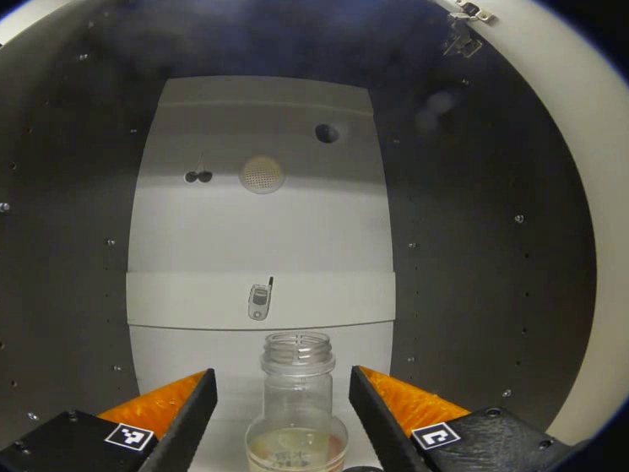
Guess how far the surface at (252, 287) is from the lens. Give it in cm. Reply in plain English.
The range from the camera to the surface at (252, 287) is 29 cm.
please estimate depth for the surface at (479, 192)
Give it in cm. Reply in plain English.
The range from the camera to the surface at (479, 192) is 19 cm.
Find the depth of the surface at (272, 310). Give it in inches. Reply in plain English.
The camera is separated from the surface at (272, 310) by 12 in.
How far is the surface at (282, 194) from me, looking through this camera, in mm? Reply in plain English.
Looking through the camera, the surface at (282, 194) is about 328 mm away.
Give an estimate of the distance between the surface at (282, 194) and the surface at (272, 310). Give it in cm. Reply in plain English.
Between the surface at (282, 194) and the surface at (272, 310), the distance is 16 cm.
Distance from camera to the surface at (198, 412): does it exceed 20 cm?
nope
